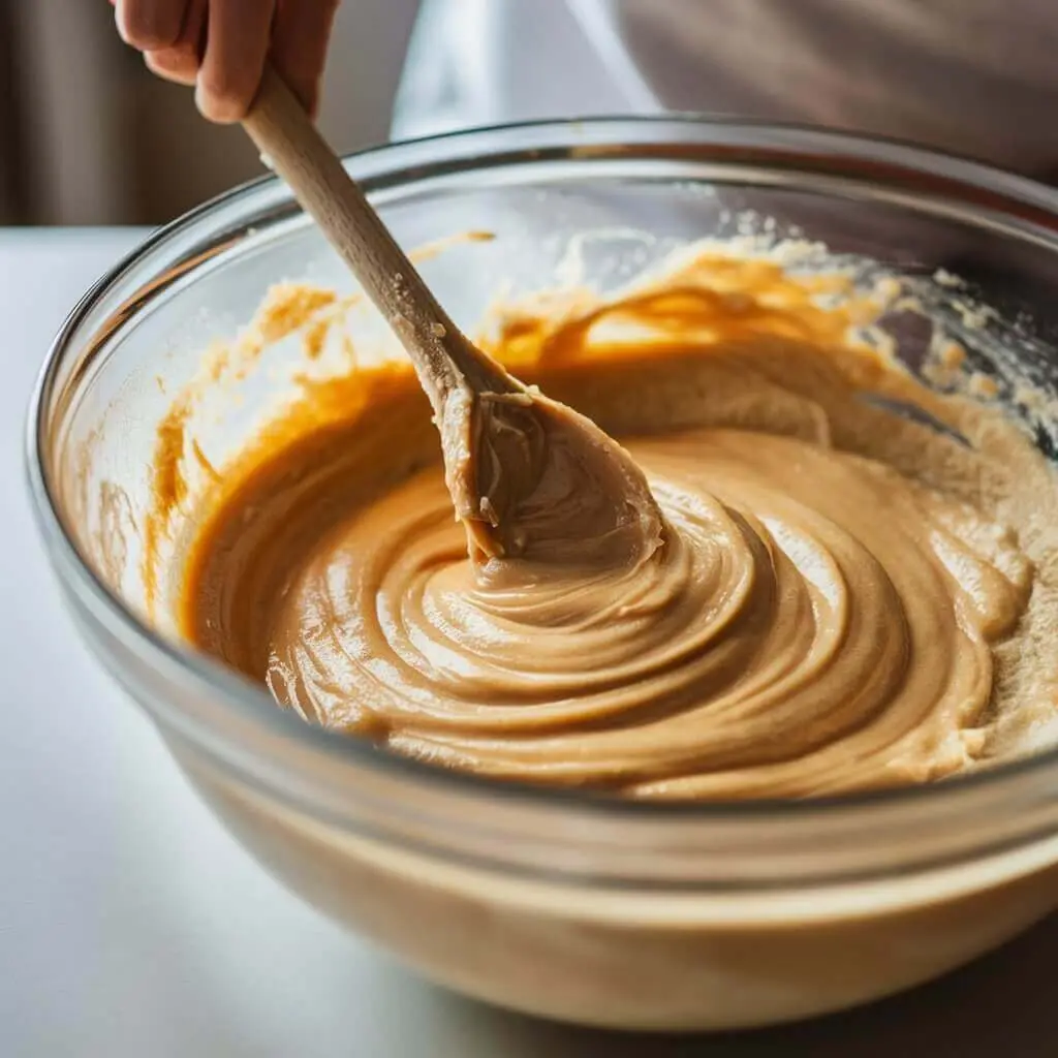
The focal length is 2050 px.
Operator: open gripper how much for the wooden spoon handle at (366, 244)?
Robot: For the wooden spoon handle at (366, 244), the width is 1.4 cm.
Operator: What depth would a depth sensor at the camera report for the wooden spoon at (471, 394)?
Robot: The range from the camera to the wooden spoon at (471, 394) is 56.8 cm.
Operator: How far away does the wooden spoon handle at (366, 244) sit from the point where this was shot?
Robot: The wooden spoon handle at (366, 244) appears at a camera distance of 56.2 cm.
